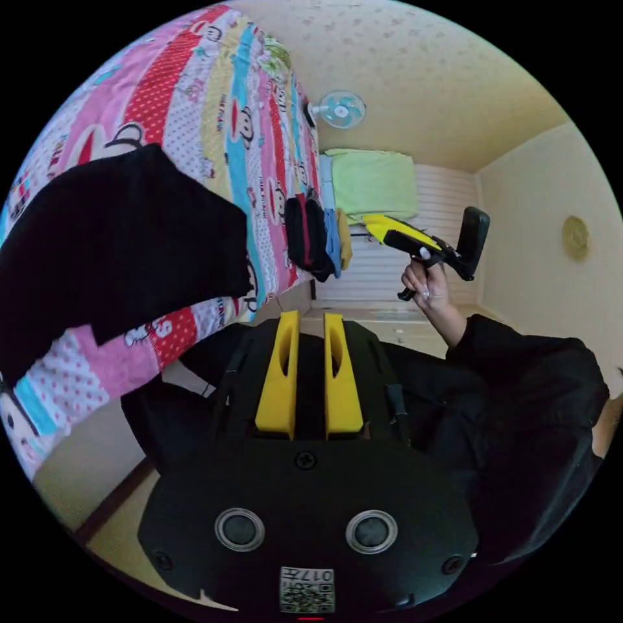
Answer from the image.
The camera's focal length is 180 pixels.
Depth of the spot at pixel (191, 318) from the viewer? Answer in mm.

299 millimetres

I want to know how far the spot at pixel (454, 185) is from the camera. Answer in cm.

172 centimetres

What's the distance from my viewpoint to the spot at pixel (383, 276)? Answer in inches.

98 inches

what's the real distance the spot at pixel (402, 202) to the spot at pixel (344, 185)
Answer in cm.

72 centimetres

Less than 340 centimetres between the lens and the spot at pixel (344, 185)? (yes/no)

yes

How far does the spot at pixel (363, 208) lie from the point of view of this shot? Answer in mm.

1868 millimetres

